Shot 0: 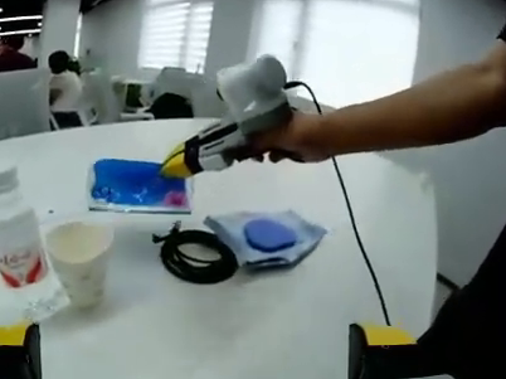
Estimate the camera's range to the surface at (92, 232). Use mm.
around 255 mm

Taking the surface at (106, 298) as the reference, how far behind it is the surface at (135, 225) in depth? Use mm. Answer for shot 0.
around 136 mm

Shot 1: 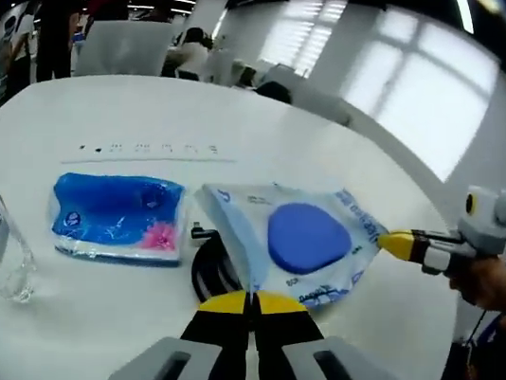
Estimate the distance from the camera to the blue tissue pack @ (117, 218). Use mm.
around 169 mm

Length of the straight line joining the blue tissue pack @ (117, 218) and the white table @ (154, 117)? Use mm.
around 272 mm

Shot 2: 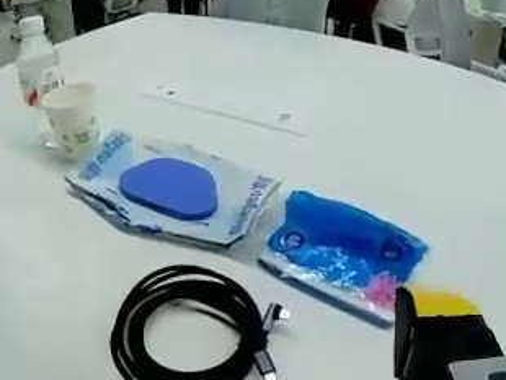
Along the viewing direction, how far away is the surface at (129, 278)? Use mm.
around 287 mm

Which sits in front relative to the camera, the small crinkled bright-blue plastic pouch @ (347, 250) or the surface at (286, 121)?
the small crinkled bright-blue plastic pouch @ (347, 250)

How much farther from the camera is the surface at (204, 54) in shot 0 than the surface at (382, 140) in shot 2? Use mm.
2671 mm

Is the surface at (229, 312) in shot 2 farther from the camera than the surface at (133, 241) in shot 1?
yep

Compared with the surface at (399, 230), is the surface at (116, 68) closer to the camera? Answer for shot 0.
nope

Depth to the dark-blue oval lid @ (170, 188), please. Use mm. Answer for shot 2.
around 359 mm

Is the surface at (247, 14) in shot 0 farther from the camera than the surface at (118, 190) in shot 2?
yep

